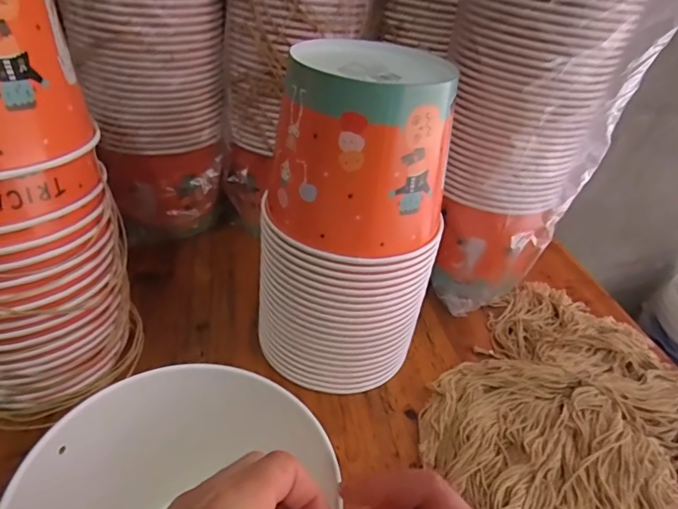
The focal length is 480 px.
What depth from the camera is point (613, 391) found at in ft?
1.435

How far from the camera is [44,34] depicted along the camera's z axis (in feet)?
1.049

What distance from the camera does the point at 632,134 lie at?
1128 millimetres

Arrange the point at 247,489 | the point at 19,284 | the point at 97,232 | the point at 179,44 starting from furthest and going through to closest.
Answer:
1. the point at 179,44
2. the point at 97,232
3. the point at 19,284
4. the point at 247,489

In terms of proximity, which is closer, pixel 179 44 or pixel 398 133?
pixel 398 133

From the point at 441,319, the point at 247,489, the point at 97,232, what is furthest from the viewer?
the point at 441,319

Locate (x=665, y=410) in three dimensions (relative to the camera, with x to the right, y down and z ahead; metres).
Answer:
(0.293, 0.140, 0.428)

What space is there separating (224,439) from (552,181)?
0.427m

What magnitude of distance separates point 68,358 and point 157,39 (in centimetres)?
31.7

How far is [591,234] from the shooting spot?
1305 millimetres

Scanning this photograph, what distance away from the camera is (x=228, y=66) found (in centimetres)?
54.9

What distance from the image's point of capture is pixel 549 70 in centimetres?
44.8

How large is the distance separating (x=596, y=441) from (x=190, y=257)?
490 mm

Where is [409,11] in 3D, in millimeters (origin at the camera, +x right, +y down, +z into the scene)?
(83, -283, 558)

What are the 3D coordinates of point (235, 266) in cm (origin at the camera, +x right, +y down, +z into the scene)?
(-13.2, 1.6, 60.6)

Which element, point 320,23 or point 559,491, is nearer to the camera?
point 559,491

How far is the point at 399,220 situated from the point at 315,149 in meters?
0.083

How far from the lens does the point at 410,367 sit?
20.00 inches

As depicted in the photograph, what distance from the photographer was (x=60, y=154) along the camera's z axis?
35.0cm

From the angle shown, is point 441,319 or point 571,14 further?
point 441,319

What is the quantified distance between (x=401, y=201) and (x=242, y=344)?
24.8cm

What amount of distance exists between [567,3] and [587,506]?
0.417 meters

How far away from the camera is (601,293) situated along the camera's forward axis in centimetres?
66.6
